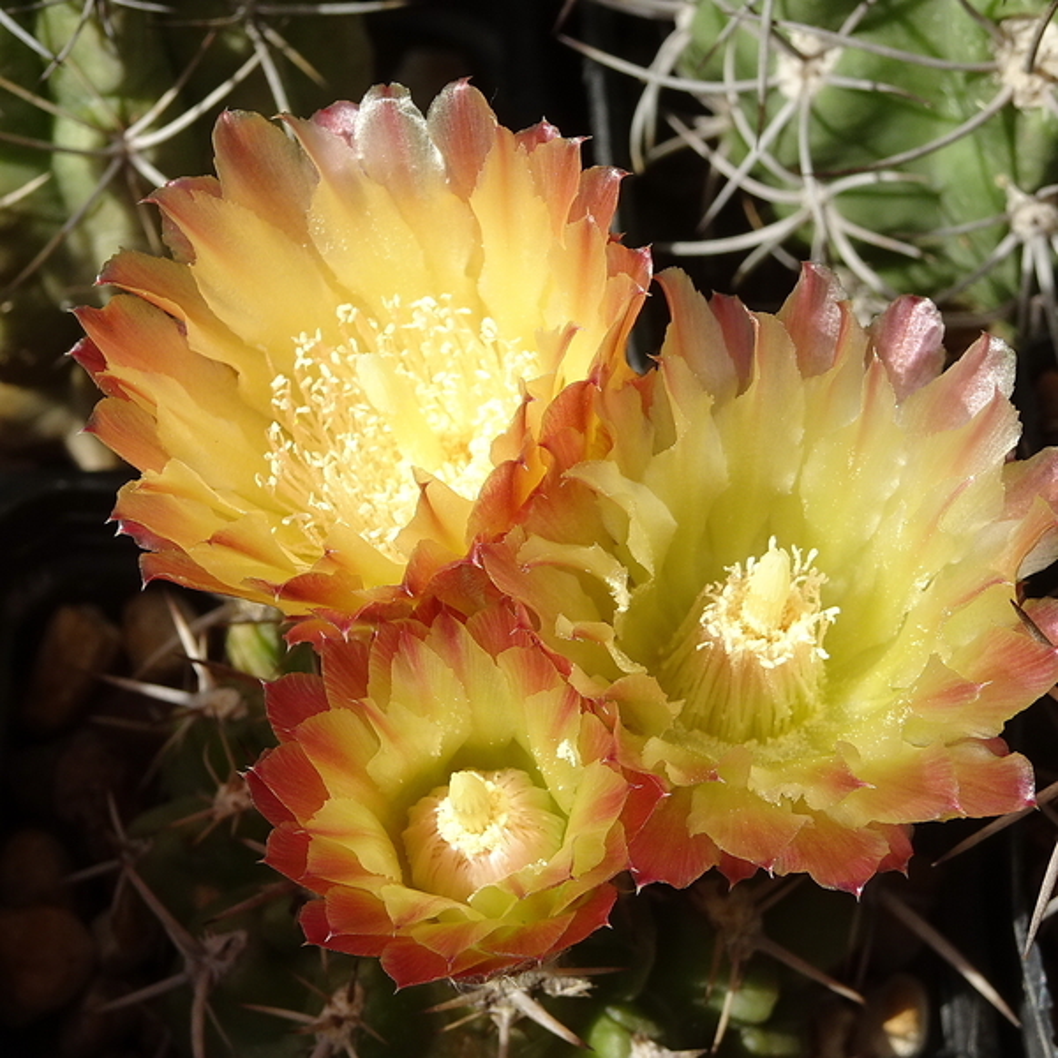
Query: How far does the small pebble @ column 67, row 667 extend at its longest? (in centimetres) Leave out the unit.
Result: 1.6
